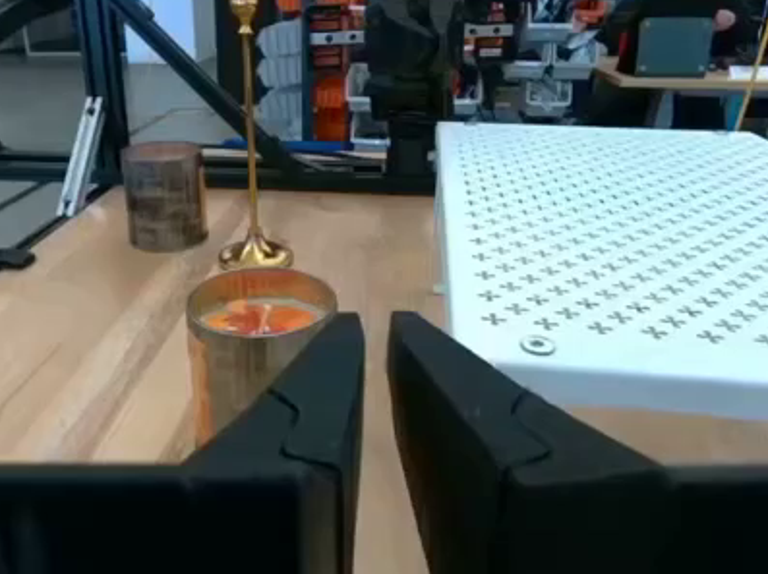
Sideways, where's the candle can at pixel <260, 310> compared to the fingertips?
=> Just about 3.5 centimeters to the left.
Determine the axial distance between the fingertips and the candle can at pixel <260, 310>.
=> About 17.7 centimeters.
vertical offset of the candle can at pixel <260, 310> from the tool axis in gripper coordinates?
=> Go 8.8 centimeters down.
